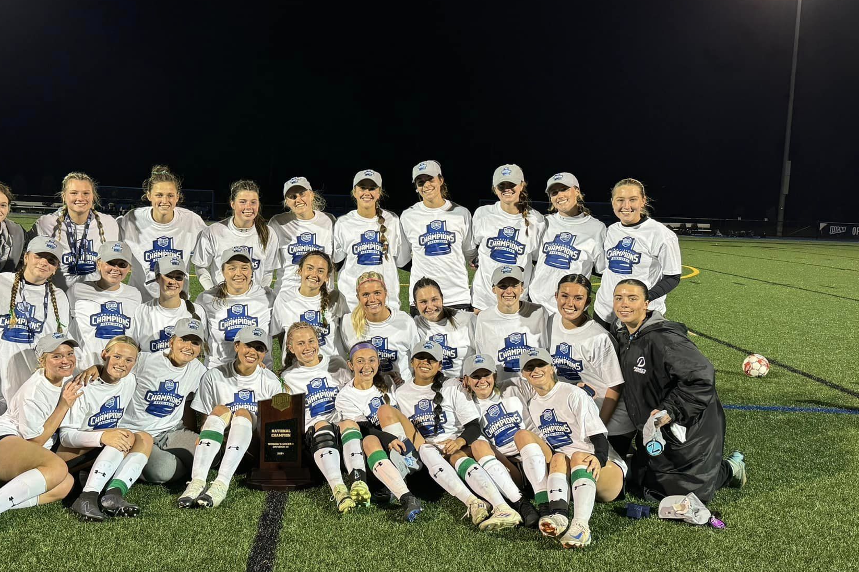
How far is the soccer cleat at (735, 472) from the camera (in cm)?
422.3
